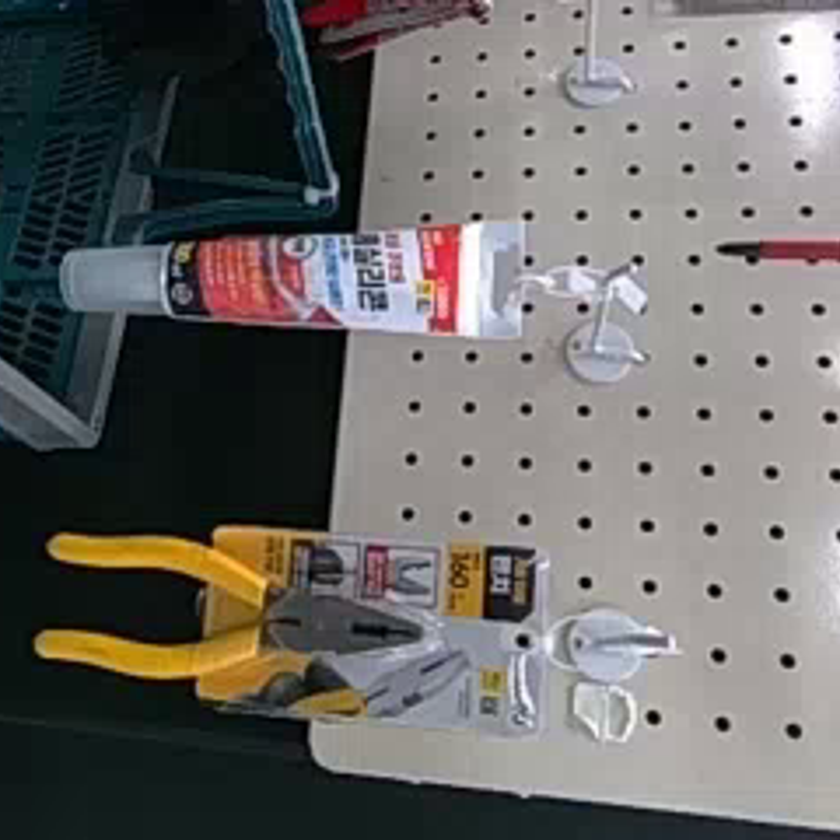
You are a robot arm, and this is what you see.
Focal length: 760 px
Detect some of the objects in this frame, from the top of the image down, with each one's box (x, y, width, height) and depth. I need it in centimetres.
1. white pegboard hook: [564, 0, 73, 108]; 45.0 cm
2. silicone sealant tube: [60, 220, 465, 120]; 32.2 cm
3. white pegboard hook: [564, 262, 84, 123]; 39.4 cm
4. yellow handled pliers: [35, 536, 389, 143]; 29.8 cm
5. white pegboard hook: [546, 609, 133, 77]; 34.6 cm

